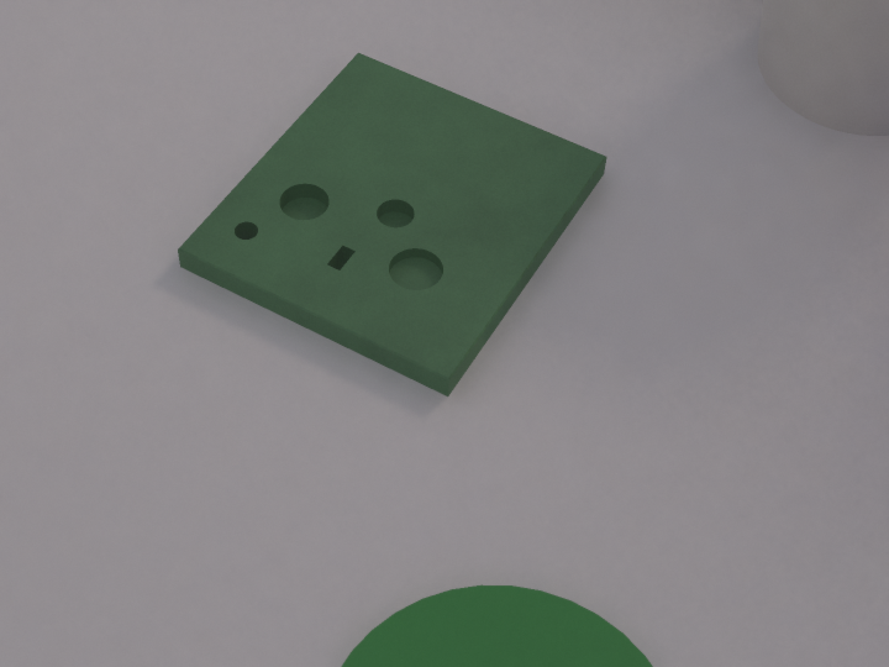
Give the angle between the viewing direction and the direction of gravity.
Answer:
38°.
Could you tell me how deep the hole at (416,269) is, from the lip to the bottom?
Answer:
4 millimeters.
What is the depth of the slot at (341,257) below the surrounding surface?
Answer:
7 millimeters.
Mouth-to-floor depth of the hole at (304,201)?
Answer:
7 millimeters.
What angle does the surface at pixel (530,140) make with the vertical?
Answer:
90°.
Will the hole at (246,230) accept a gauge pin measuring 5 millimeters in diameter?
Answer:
Yes.
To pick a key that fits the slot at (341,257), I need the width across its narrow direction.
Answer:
5 millimeters.
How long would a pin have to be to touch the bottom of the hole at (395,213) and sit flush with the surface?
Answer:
6 millimeters.
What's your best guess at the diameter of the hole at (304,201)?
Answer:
16 millimeters.
